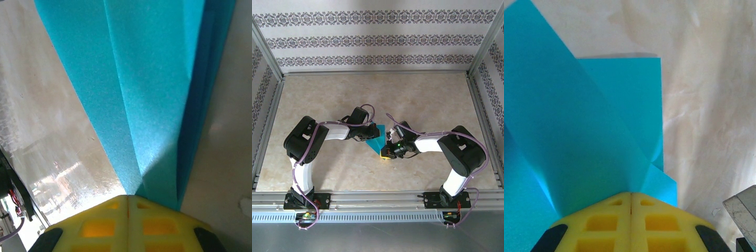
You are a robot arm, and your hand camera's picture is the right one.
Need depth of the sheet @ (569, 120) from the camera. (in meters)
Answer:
Estimated at 0.07 m.
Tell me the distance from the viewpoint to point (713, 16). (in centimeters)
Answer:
The depth is 13 cm.
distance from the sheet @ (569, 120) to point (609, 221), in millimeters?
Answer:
I'd say 38 mm.
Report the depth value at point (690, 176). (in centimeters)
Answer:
That's 13 cm.
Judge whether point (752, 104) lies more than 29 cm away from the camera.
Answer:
No.
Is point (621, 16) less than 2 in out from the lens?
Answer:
No.
